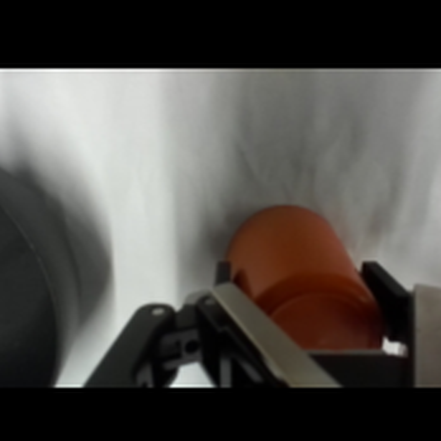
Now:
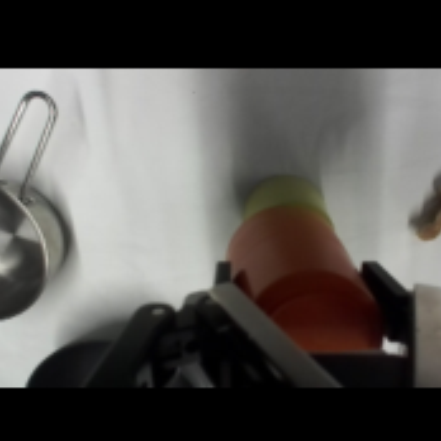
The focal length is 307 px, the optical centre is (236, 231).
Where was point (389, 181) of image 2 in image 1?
out of view
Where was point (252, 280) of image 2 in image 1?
moved
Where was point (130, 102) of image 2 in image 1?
out of view
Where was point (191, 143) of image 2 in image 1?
out of view
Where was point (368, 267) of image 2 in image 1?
on the gripper
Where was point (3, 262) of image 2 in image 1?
out of view
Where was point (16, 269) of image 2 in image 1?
out of view
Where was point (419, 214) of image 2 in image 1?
out of view
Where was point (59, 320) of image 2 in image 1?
out of view
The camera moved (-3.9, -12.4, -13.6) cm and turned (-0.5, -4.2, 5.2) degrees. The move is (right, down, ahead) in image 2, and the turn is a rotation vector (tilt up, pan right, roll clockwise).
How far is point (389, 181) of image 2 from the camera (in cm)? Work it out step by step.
Match in image 1: out of view, so can't triangulate
Depth ≈ 27.6 cm
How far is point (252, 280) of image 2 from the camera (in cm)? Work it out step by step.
Match in image 1: it moved, so can't triangulate
Depth ≈ 12.8 cm
